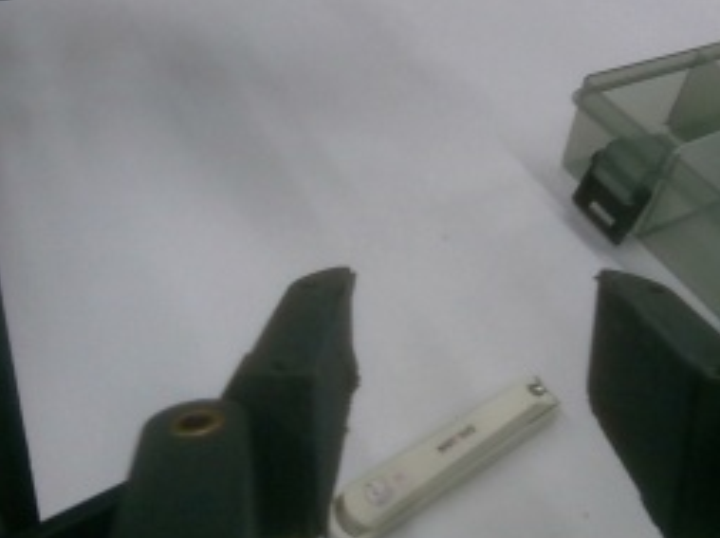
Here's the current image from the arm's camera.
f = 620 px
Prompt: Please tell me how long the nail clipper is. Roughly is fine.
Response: Around 0.07 m.

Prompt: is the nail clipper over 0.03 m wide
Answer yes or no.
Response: No.

